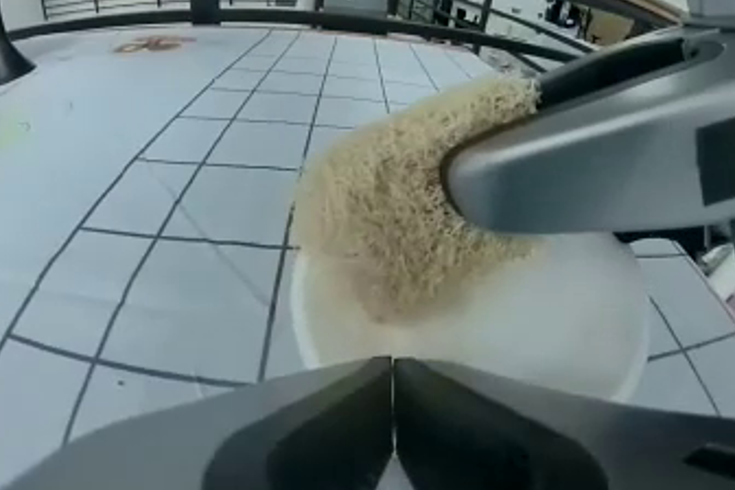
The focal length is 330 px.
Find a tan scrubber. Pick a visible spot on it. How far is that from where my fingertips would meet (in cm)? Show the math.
Where the fingertips would meet: pixel (411, 349), depth ≈ 11.0 cm
Tan scrubber: pixel (377, 222), depth ≈ 9.6 cm
Forward = object depth − fingertip depth = 9.6 − 11.0 = -1.4 cm
Right of the fingertips ≈ -1.1 cm
Down from the fingertips ≈ -4.6 cm
Total distance = √(forward² + right² + down²) = √((-1.4)² + (-1.1)² + (-4.6)²) = 4.9 cm
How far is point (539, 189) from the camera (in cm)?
7.2
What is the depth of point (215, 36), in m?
0.487
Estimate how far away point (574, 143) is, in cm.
6.5
